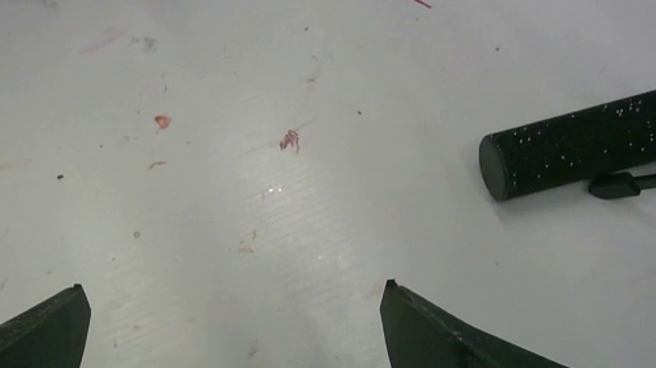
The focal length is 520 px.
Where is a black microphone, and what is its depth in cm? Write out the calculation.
Location: (591, 143)
Endpoints: (572, 113), (590, 178)
Size in the image = √((590 - 572)² + (178 - 113)²) = 67 px
Real size ≈ 3.7 cm
Distance = focal length × real size / size in the image = 520 × 3.7 / 67 = 28.7 cm
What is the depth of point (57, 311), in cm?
12.6
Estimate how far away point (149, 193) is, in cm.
34.5
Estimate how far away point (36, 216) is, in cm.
35.2
